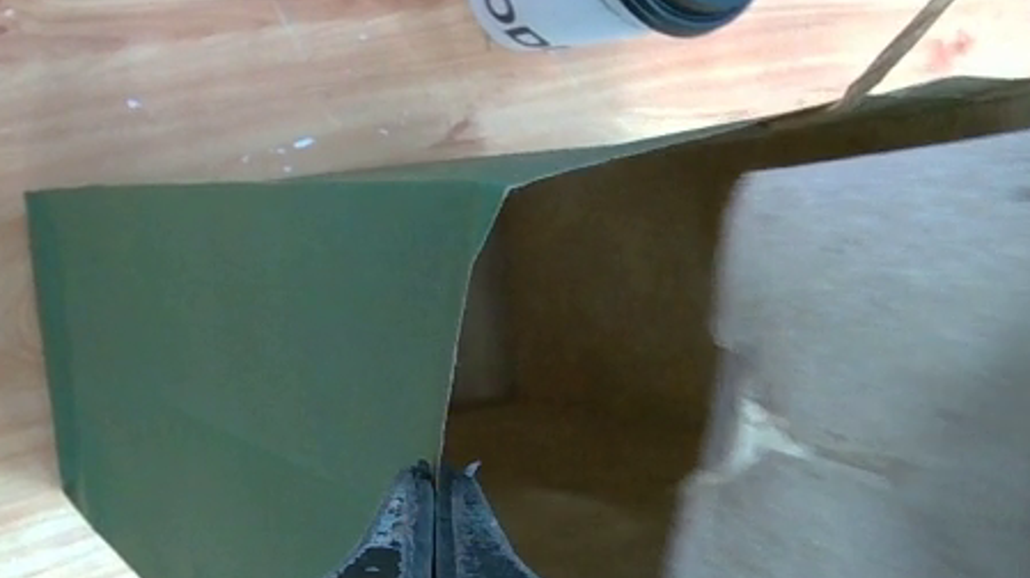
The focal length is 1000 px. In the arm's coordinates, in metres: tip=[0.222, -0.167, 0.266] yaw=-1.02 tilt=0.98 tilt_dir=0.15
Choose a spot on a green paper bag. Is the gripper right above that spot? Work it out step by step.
Green paper bag: pixel (235, 384)
Spot straight below the gripper: (82, 398)
Offset right in the image ≈ -0.007 m (as if seen from straight overhead; perspective puts the point's pixel right of the landing spot)
Offset up in the image ≈ 0.012 m
Image right, in the arm's axes = (cos(yaw), sin(yaw)) = (cos(-1.02), sin(-1.02)) = (0.523, -0.852)
Image up, in the arm's axes = (-sin(yaw), cos(yaw)) = (0.852, 0.523)
Move = offset right × image right + offset up × image up = -0.007 × (0.523, -0.852) + 0.012 × (0.852, 0.523) = (0.007, 0.012) m
Goal = tip + move = (0.222, -0.167) + (0.007, 0.012) = (0.229, -0.155) m
Length of the move = √(0.007² + 0.012²) = 0.014 m
Lined up (within 0.02 m)? 0.014 < 0.02, so yes
